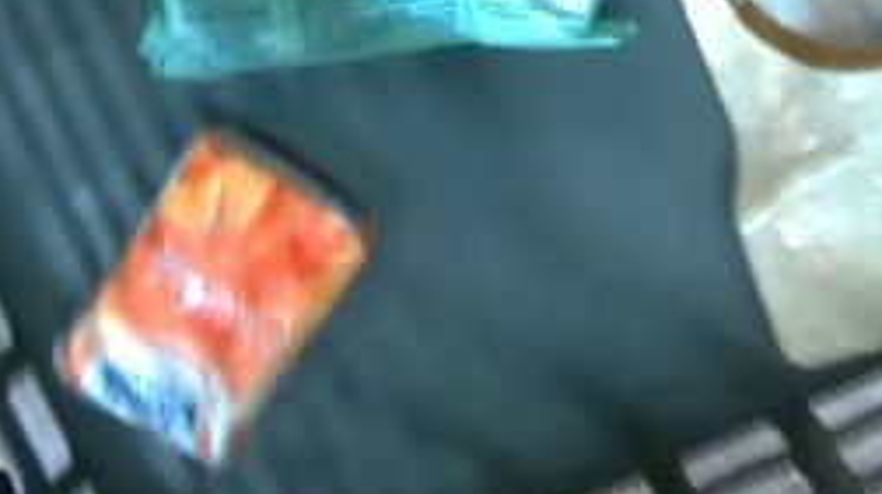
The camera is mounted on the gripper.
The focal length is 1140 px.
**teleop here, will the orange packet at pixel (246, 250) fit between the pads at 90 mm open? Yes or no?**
yes

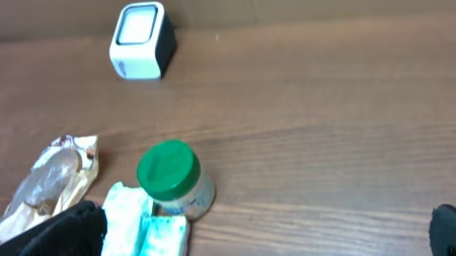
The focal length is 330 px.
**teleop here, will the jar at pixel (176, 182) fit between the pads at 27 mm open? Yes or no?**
no

